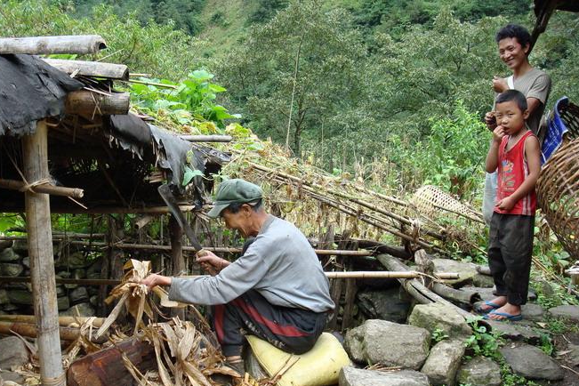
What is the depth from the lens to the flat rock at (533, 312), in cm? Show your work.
Edge pixels: (521, 311), (544, 311)
Real size across the line of sight ~ 19.0 cm
Size in pixels = 544 - 521 = 23 px
Focal length ~ 480 px
Depth = focal length * real size / size in pixels = 480 * 19.0 / 23 = 396.5 cm
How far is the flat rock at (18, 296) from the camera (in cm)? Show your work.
Edge pixels: (8, 296), (32, 297)
Real size across the line of sight ~ 30.7 cm
Size in pixels = sqrt((32 - 8)**2 + (297 - 296)**2) = 24 px
Depth = focal length * real size / size in pixels = 480 * 30.7 / 24 = 614.0 cm
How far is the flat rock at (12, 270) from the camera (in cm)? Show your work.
Edge pixels: (1, 269), (23, 270)
Real size across the line of sight ~ 28.1 cm
Size in pixels = sqrt((23 - 1)**2 + (270 - 269)**2) = 22 px
Depth = focal length * real size / size in pixels = 480 * 28.1 / 22 = 613.1 cm
